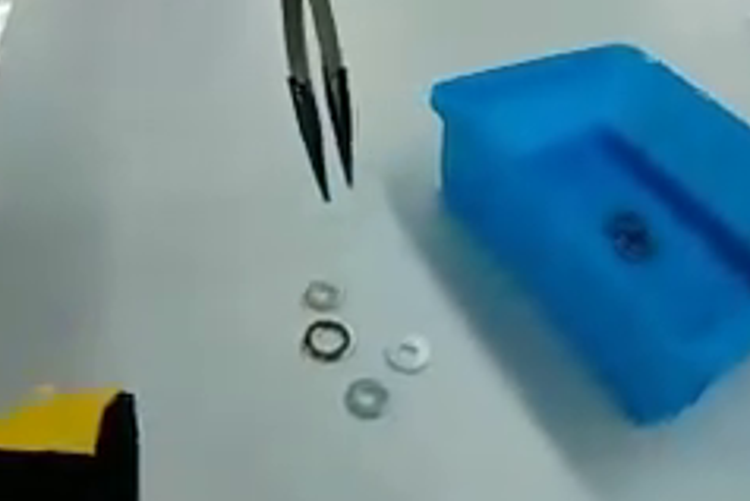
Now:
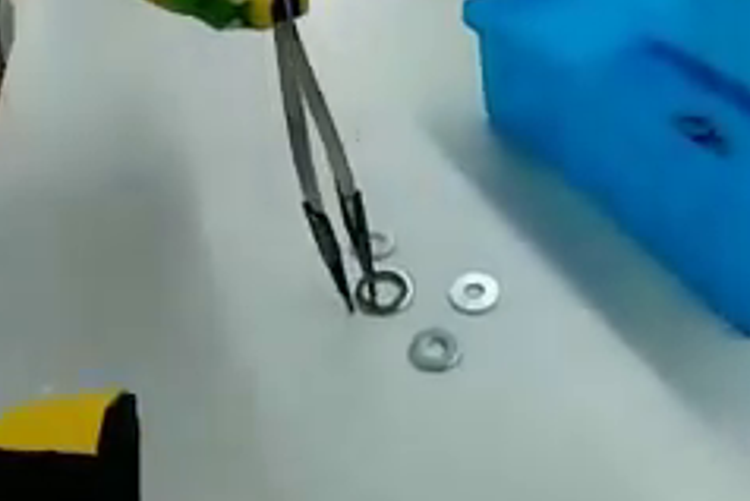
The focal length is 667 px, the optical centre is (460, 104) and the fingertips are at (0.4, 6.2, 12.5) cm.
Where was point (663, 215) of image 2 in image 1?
[584, 307]
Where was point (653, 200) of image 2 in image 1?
[577, 292]
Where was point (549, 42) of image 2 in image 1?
[505, 133]
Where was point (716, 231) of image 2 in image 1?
[630, 328]
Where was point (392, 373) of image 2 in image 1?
[329, 416]
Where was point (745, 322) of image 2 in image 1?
[641, 413]
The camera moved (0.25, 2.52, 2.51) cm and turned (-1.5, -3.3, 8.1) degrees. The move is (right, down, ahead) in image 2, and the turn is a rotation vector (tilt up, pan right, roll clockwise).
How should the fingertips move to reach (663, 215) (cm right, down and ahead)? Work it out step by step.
Match in image 1: (584, 307)
Lens distortion: too large to triangulate
Estimated depth: about 20.1 cm
Right of the camera: about 6.4 cm
Down from the camera: about 3.5 cm
Offset = (right, down, depth) - fingertips = (6.4, 3.5, 20.1) - (0.4, 6.2, 12.5) = (6.0, -2.7, 7.6) cm
Between the fingers? no
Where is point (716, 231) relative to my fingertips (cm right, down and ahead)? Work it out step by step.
Match in image 1: (630, 328)
Lens distortion: too large to triangulate
Estimated depth: about 18.0 cm
Right of the camera: about 7.4 cm
Down from the camera: about 3.7 cm
Offset = (right, down, depth) - fingertips = (7.4, 3.7, 18.0) - (0.4, 6.2, 12.5) = (7.0, -2.5, 5.5) cm
Between the fingers? no
